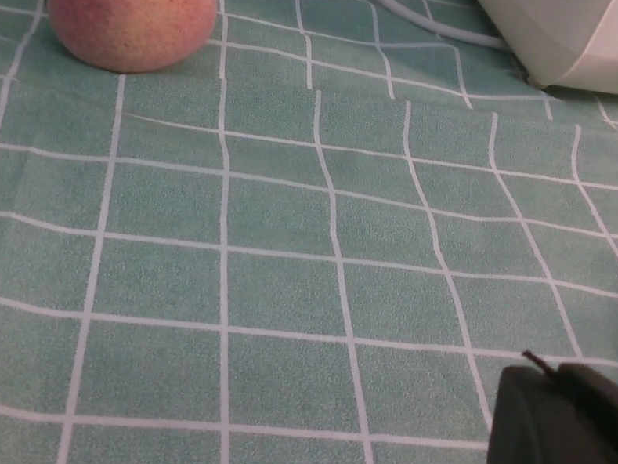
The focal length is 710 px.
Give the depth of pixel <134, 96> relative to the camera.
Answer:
Looks like 32.1 cm.
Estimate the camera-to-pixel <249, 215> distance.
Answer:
29.5 cm, roughly.
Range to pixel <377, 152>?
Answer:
Roughly 35.8 cm.
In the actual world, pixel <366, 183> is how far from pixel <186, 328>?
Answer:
Estimated: 13.2 cm.
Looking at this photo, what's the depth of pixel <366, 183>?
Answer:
I'd say 33.9 cm.
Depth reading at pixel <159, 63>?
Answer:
Depth: 32.4 cm.
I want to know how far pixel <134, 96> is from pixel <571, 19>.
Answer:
Estimated: 23.8 cm.
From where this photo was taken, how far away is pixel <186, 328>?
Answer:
I'd say 24.3 cm.
